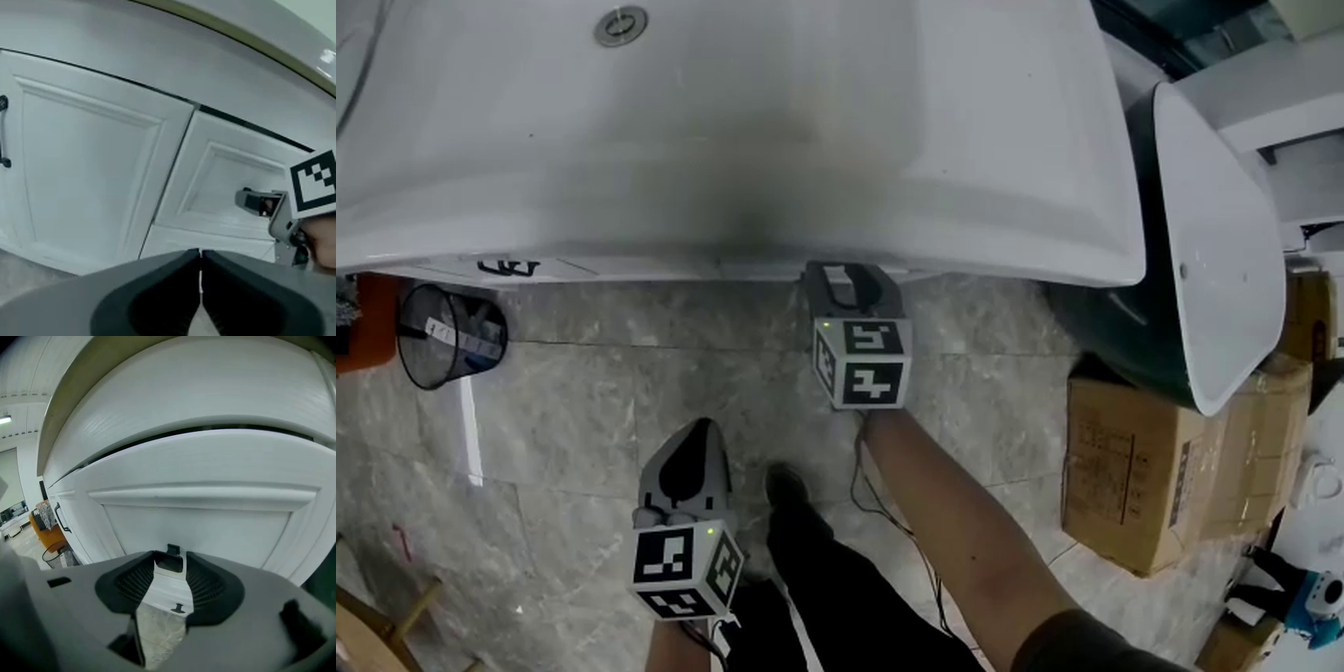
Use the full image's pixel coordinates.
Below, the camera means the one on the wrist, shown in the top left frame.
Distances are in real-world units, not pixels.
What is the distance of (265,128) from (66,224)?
0.392 meters

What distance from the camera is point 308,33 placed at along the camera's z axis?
0.127 metres

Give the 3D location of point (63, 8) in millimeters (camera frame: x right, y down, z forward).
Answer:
(-121, -170, 159)

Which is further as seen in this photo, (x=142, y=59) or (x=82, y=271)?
(x=82, y=271)

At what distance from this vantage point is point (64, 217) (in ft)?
1.138

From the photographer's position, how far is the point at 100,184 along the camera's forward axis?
0.991 feet

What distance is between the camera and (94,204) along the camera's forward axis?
12.78 inches

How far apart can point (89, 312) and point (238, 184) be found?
0.282 m

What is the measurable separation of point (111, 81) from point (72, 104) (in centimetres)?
6.9

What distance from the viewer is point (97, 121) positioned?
249mm

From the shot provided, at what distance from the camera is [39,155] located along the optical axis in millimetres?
283

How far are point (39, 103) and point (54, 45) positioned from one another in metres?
0.089

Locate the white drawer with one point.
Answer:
[213,177]

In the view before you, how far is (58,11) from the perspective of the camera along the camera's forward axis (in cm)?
16.2

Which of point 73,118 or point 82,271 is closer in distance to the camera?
point 73,118

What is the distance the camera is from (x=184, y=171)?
0.284 m

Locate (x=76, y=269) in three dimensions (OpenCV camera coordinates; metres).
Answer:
(-0.240, 0.261, 0.448)

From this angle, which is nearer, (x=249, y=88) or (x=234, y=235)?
(x=249, y=88)
